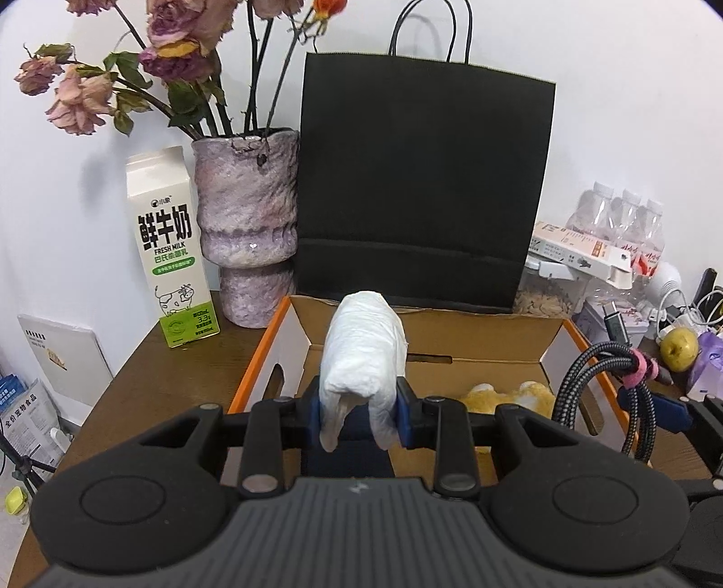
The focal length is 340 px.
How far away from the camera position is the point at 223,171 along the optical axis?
0.992 ft

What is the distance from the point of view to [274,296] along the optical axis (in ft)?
1.329

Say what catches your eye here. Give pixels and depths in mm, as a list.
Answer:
- black paper bag [424, 180]: 314 mm
- open cardboard box [492, 337]: 363 mm
- white tissue pack [361, 350]: 129 mm
- milk carton [169, 253]: 323 mm

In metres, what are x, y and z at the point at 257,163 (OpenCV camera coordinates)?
(-0.101, -0.135, 0.302)

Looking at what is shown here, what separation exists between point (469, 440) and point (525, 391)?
8.92 inches

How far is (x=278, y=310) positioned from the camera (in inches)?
12.89

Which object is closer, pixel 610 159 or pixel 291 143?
pixel 291 143

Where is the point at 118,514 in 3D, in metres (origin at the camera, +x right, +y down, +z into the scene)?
(-0.043, 0.038, 0.039)

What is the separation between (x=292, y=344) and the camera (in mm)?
339

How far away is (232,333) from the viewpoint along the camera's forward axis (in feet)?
1.342

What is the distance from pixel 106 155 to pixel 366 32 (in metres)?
0.451

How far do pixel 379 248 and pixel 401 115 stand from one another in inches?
5.54

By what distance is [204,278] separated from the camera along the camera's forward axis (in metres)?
0.364

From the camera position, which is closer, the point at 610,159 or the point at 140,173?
the point at 140,173

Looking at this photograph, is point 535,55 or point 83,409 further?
point 83,409

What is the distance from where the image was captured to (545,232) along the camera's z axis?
0.372 m

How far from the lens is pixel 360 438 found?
253mm

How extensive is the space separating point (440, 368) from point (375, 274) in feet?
0.424
